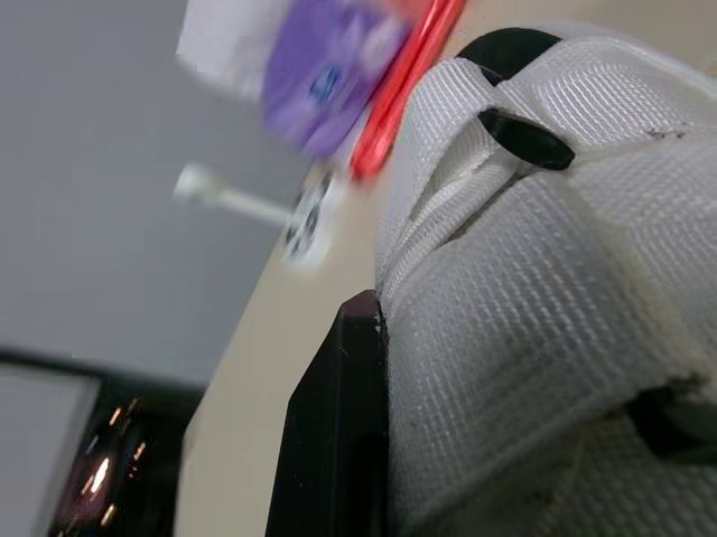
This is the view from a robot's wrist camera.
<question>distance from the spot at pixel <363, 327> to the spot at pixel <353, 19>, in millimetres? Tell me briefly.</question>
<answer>Estimated: 353 mm.</answer>
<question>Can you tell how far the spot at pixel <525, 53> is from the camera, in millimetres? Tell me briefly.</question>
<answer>Estimated at 81 mm.</answer>
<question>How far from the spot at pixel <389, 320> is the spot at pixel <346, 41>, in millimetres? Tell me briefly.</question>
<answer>Somewhere around 352 mm.</answer>
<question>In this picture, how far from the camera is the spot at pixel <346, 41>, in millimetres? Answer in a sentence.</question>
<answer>It's roughly 364 mm from the lens.</answer>
